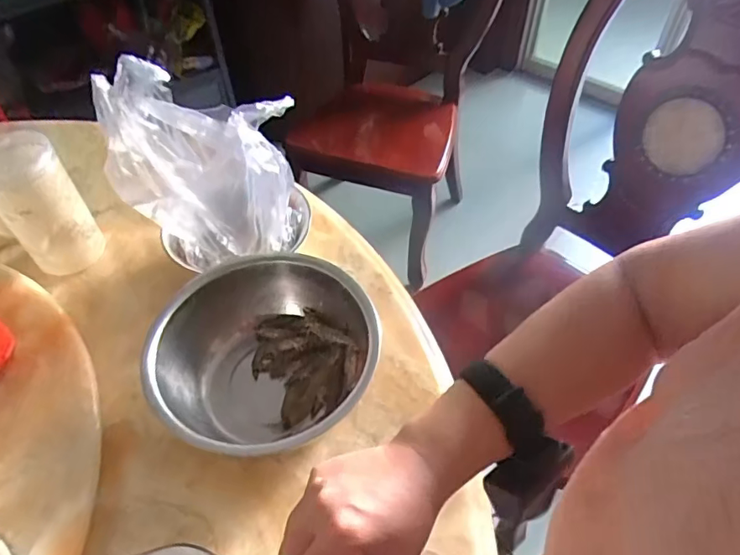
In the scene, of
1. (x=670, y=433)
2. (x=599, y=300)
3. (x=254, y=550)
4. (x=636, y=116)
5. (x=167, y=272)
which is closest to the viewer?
(x=670, y=433)

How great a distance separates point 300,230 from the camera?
0.606m

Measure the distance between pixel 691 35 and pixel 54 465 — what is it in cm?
97.0

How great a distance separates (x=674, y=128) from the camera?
836mm

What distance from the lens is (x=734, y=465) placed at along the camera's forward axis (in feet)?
0.649

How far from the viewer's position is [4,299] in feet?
1.822

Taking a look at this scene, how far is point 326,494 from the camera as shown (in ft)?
1.015

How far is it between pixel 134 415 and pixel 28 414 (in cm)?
8.9

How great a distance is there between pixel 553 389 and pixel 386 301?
10.02 inches

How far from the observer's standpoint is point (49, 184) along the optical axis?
1.832 ft

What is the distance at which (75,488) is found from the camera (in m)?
0.433

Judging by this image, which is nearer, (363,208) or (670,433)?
(670,433)

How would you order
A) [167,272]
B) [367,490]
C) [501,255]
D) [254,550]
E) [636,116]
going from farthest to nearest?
[501,255], [636,116], [167,272], [254,550], [367,490]

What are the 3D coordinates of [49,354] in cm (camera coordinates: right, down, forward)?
(-32.6, 7.8, 52.0)

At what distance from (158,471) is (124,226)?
0.349 m

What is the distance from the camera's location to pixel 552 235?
3.605 ft

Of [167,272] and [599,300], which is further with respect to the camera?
[167,272]

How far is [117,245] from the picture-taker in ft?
2.203

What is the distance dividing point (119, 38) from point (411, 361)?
1293 millimetres

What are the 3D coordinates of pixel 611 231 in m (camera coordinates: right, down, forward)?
(0.481, -0.091, 1.019)

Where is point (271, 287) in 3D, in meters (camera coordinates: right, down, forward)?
(-0.106, 0.011, 0.548)

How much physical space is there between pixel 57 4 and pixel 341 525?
4.621 ft

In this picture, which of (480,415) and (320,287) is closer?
(480,415)
